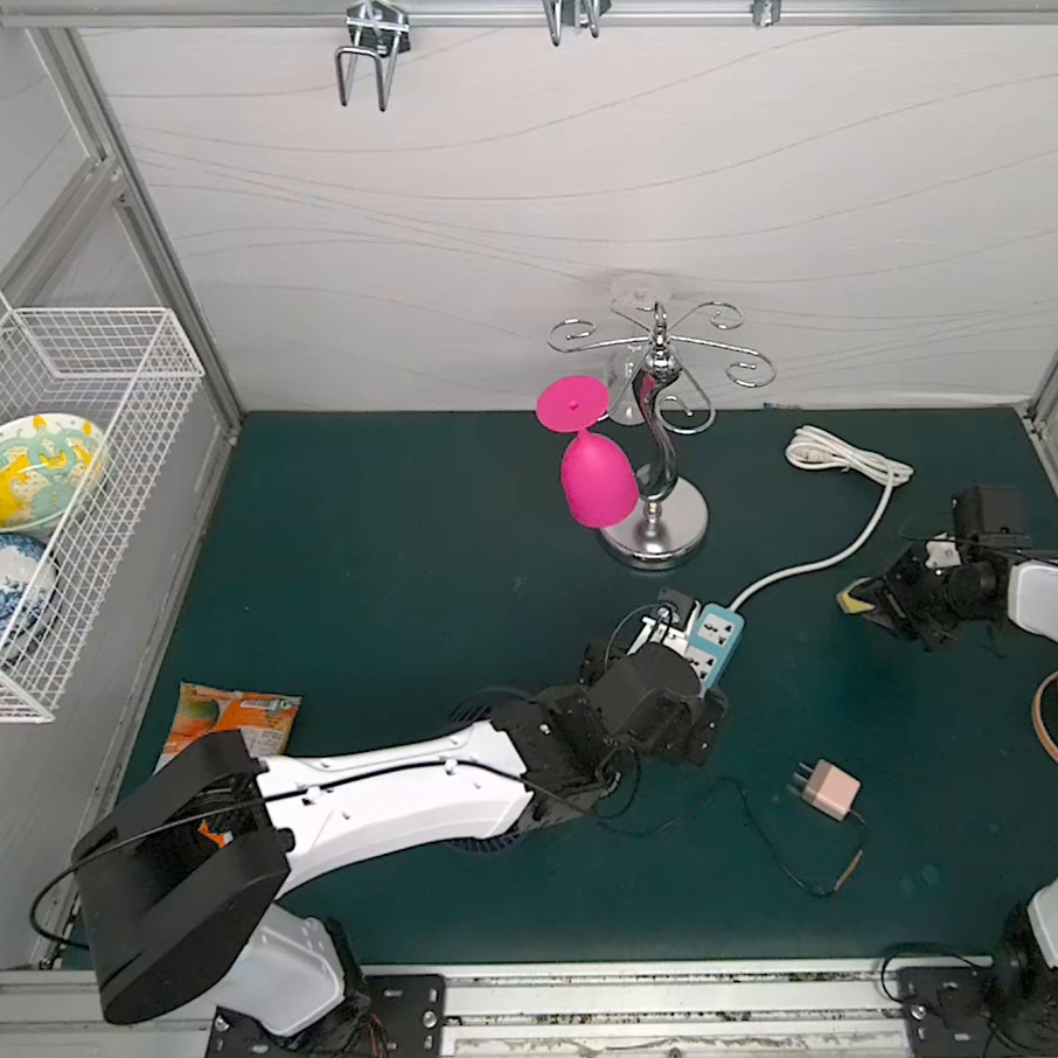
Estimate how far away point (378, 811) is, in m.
0.491
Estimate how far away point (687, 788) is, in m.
0.886
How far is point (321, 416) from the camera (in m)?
1.217
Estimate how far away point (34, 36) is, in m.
0.841
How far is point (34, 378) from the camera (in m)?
0.793
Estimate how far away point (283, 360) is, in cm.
118.4
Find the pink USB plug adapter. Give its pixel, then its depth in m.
(827, 784), 0.866 m
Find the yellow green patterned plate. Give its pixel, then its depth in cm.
(22, 474), 71.7 cm
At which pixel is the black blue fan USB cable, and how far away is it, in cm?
(740, 785), 88.5 cm
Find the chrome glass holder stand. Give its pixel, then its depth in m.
(667, 523), 1.120 m
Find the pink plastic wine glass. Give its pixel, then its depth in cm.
(599, 482), 93.3 cm
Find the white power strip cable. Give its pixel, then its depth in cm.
(808, 447), 115.9 cm
